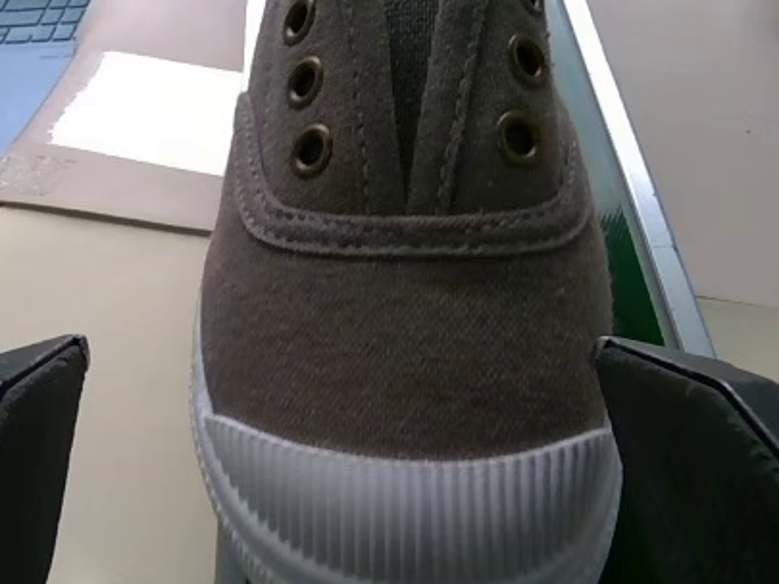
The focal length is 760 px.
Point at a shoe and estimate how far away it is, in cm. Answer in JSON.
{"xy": [406, 444], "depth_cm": 10.3}
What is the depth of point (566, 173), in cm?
10.9
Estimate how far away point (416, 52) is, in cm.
10.8
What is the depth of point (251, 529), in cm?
11.4
